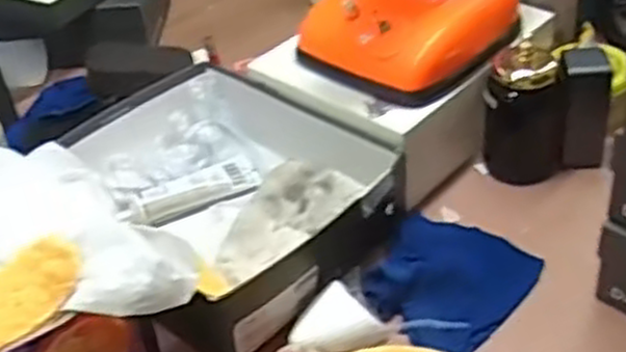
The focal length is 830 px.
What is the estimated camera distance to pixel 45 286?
2.092ft

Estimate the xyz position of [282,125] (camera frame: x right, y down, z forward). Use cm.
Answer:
(-3.5, -6.1, 98.0)

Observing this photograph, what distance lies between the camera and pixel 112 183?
0.906 meters

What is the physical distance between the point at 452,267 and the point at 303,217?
15.9cm

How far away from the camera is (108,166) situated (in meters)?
0.925

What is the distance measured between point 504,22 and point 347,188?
265mm

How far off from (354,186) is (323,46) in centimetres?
15.9

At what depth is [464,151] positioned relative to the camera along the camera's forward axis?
3.034 ft

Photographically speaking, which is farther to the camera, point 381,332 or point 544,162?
point 544,162

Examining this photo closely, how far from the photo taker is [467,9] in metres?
0.871

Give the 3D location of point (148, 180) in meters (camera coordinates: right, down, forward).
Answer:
(-0.179, 0.004, 0.911)

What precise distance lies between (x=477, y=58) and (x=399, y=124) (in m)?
0.144

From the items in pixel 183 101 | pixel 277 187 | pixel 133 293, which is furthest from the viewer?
pixel 183 101

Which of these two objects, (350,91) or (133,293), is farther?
(350,91)

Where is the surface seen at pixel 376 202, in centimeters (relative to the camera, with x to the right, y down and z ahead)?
(6.1, 2.5, 78.2)

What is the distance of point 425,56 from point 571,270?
0.257m

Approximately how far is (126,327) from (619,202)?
1.394 feet

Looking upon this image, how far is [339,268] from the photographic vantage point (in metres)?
0.804

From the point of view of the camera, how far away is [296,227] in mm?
839

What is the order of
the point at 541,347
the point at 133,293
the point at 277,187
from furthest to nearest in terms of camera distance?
the point at 277,187 → the point at 541,347 → the point at 133,293

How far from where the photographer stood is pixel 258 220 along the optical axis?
834 mm

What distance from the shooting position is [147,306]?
636 mm
